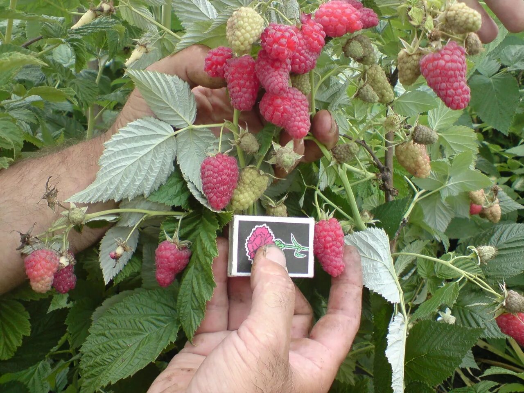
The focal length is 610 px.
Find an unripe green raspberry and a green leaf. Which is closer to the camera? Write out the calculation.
Unripe green raspberry: pixel (243, 29), depth ~ 35.2 cm
Green leaf: pixel (197, 269), depth ~ 40.8 cm
Comparison: 35.2 < 40.8
Answer: unripe green raspberry
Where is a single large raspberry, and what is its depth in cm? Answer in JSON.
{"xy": [447, 75], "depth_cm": 34.9}
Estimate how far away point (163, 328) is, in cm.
43.4
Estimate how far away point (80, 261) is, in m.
0.523
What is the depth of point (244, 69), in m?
0.378
